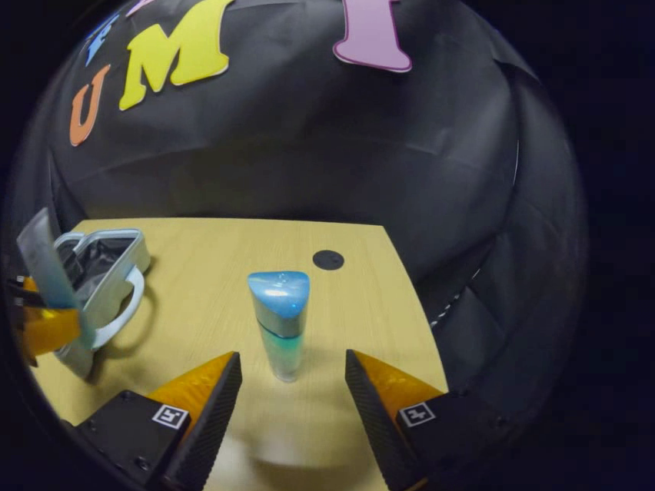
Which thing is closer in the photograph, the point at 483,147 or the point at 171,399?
the point at 171,399

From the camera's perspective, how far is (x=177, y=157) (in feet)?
1.655

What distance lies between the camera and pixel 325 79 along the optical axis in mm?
426

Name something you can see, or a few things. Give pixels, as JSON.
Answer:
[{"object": "blue cap", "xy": [280, 325]}]

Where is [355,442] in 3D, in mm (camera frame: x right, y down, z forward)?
(42, 230, 186)

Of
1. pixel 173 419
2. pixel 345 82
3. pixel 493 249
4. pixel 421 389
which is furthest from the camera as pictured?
pixel 493 249

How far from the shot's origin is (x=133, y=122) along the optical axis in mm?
429

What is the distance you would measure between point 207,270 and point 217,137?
342 mm

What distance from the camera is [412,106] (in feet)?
1.556

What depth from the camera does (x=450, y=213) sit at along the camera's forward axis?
2.107 ft

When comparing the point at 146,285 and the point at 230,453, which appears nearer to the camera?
the point at 230,453

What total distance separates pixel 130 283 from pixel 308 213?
43.9 cm

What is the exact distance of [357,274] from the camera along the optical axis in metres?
0.439

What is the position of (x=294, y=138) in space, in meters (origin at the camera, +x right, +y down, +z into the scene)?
(-0.063, -0.267, 0.507)

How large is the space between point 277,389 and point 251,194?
491 millimetres

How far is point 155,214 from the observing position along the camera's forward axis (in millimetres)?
588

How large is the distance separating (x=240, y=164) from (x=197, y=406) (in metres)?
0.563

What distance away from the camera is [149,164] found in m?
0.505
